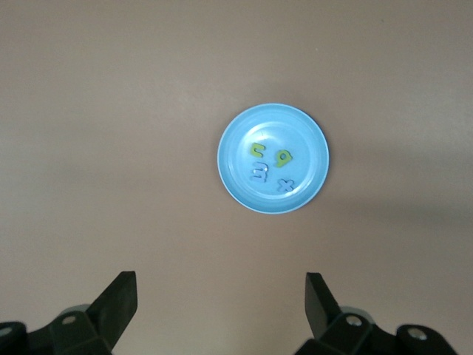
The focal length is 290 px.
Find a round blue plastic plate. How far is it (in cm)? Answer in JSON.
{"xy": [273, 149], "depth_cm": 53.3}
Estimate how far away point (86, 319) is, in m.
0.11
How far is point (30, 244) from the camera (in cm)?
68.0
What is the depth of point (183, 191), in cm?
58.5
